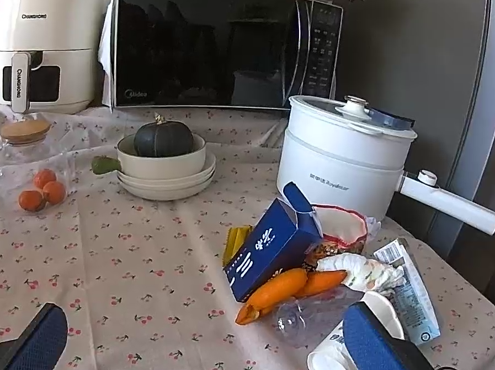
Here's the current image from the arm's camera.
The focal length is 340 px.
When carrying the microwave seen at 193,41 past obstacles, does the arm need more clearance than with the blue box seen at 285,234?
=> Yes
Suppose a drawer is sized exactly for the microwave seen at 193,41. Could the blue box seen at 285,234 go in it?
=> Yes
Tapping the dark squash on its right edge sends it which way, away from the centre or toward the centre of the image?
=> Away from the centre
